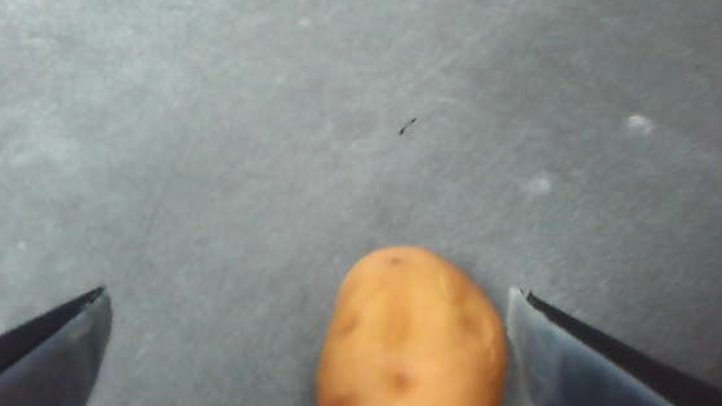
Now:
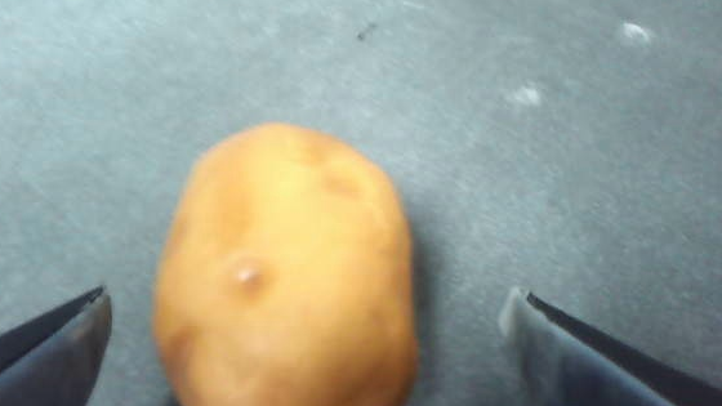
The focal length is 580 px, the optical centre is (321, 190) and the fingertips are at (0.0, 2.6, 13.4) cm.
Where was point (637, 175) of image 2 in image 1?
[627, 258]
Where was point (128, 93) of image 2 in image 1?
[220, 185]
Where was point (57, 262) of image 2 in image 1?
[175, 324]
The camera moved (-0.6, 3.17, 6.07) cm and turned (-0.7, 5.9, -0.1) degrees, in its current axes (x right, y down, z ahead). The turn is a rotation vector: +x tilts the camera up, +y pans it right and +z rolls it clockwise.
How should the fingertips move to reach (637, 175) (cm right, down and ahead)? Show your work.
In image 1: (627, 258)
Lens distortion: small
Without the rotation = (627, 258) rotated by (0.7, -5.9, 0.1) degrees = (554, 248)
Shift in x = 554 − 637 = -83 px
Pixels from centre = 554 − 321 = 233 px
Depth = (focal length × move right − pixels from centre × move ahead) / shift = (580 × (-0.6) − 233 × 6.07) / (-83) = (-348 − 1414.31) / (-83) = -1762.31 / (-83) = 21.2 cm
Right of the camera = (x − centre x) × depth / focal length = (637 − 321) × 21.2 / 580 = 11.6 cm
Down from the camera = (y − centre y) × depth / focal length = (175 − 190) × 21.2 / 580 = -0.5 cm
Offset = (right, down, depth) − fingertips = (11.6, -0.5, 21.2) − (0.0, 2.6, 13.4) = (11.6, -3.1, 7.8) cm
Would closing now pinch that exact spot? no
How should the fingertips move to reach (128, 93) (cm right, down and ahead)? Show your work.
In image 1: (220, 185)
Lens distortion: small
Without the rotation = (220, 185) rotated by (0.7, -5.9, 0.1) degrees = (157, 177)
Shift in y = 177 − 93 = 84 px
Pixels from centre = 177 − 190 = -13 px
Depth = (focal length × move down − pixels from centre × move ahead) / shift = (580 × 3.17 − (-13) × 6.07) / 84 = (1838.6 − (-78.91)) / 84 = 1917.51 / 84 = 22.8 cm
Right of the camera = (x − centre x) × depth / focal length = (128 − 321) × 22.8 / 580 = -7.6 cm
Down from the camera = (y − centre y) × depth / focal length = (93 − 190) × 22.8 / 580 = -3.8 cm
Offset = (right, down, depth) − fingertips = (-7.6, -3.8, 22.8) − (0.0, 2.6, 13.4) = (-7.6, -6.4, 9.4) cm
Would closing now pinch that exact spot? no
